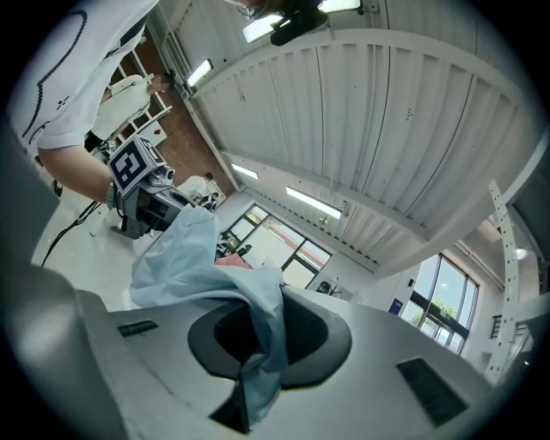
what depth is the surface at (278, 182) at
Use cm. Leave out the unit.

340

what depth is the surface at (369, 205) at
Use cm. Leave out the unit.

165

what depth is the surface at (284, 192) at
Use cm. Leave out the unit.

355

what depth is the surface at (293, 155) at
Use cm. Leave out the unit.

224

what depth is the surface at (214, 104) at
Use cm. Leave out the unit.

238

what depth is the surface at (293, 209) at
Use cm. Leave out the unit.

392

